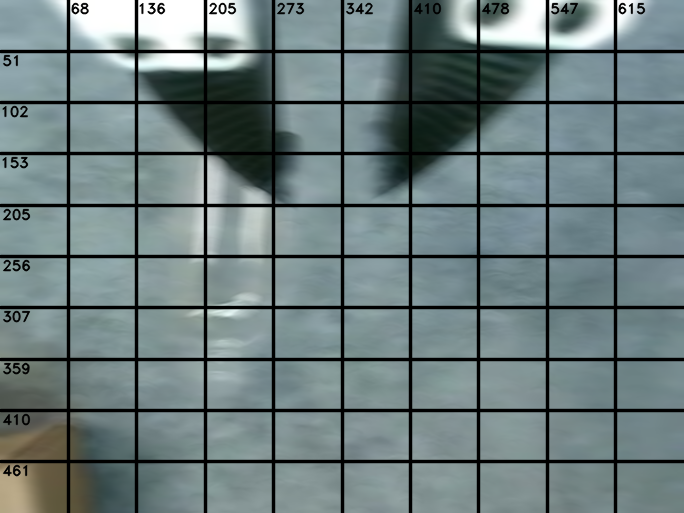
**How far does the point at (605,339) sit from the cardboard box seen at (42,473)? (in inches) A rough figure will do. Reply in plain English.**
Straight-line distance, the cardboard box seen at (42,473) to the point at (605,339): 8 inches.

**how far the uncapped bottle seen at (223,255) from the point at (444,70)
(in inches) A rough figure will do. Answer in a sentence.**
The distance separating the uncapped bottle seen at (223,255) and the point at (444,70) is roughly 5 inches.

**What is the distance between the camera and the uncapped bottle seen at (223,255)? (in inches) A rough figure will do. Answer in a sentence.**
From where the picture was taken, the uncapped bottle seen at (223,255) is about 7 inches away.

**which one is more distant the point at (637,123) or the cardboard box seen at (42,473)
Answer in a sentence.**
Depth comparison of the point at (637,123) and the cardboard box seen at (42,473): the farther is the point at (637,123).

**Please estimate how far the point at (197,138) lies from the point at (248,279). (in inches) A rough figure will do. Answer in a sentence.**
Between the point at (197,138) and the point at (248,279), the distance is 3 inches.

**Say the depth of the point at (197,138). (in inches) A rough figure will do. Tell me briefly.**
The depth at the point at (197,138) is 4 inches.

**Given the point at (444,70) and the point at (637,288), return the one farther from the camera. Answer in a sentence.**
When the point at (444,70) and the point at (637,288) are compared by camera distance, the farther is the point at (637,288).

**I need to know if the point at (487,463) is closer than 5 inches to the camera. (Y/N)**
N

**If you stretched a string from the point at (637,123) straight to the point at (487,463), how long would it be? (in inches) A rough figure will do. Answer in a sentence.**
Between the point at (637,123) and the point at (487,463), the distance is 6 inches.

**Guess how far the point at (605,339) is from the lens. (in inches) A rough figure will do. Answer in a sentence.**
The distance from the camera to the point at (605,339) comes out to 8 inches.

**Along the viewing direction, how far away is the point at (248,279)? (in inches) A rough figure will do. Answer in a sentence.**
Judging by eye, the point at (248,279) is 7 inches from the camera.

